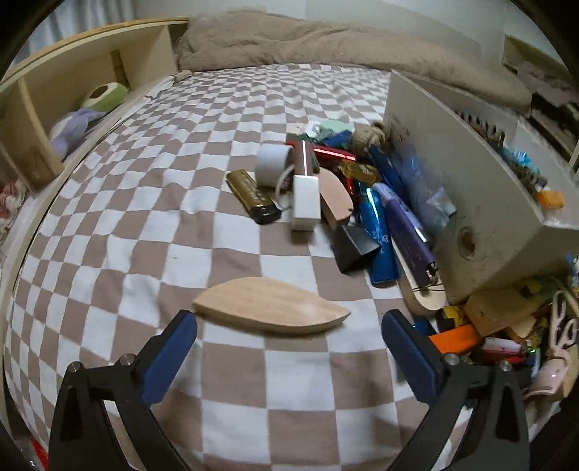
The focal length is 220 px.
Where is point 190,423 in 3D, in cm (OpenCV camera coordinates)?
(-5.8, 10.5, 9.3)

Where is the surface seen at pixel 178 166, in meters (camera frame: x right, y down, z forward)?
(-0.137, -0.103, 0.244)

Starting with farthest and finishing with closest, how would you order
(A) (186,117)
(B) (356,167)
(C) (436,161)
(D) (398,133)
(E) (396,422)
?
1. (A) (186,117)
2. (D) (398,133)
3. (B) (356,167)
4. (C) (436,161)
5. (E) (396,422)

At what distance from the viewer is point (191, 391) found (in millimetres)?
107

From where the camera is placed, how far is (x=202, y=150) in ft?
0.887

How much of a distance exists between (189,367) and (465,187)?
0.760ft

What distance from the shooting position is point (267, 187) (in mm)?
214

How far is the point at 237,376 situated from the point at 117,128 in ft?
1.813

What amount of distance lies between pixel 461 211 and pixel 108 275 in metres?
0.301

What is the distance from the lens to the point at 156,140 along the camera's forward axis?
29.7cm

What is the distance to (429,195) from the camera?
0.518ft

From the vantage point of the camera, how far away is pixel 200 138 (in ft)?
0.959

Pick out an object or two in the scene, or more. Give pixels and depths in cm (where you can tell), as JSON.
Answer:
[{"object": "white board", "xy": [466, 188], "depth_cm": 12.2}, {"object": "wooden shelf", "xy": [72, 101]}]

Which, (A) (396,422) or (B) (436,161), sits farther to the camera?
(B) (436,161)

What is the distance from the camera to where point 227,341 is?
5.11 inches

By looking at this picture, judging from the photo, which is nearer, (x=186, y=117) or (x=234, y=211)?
(x=234, y=211)

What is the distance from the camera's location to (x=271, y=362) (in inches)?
4.86

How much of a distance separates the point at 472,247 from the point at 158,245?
25.6 centimetres
